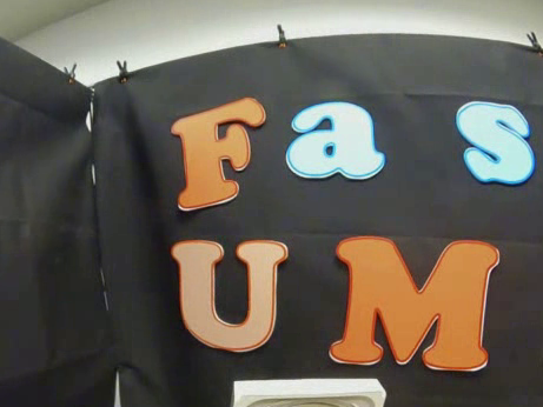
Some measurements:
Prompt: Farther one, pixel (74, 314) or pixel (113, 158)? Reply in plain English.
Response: I think pixel (113, 158).

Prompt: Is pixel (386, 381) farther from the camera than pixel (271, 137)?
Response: No.

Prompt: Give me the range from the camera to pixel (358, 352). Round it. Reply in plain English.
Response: Estimated at 76 centimeters.

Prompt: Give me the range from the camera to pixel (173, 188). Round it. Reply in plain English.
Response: Approximately 102 centimeters.

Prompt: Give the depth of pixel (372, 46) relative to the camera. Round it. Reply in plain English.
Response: It's roughly 92 centimeters from the lens.

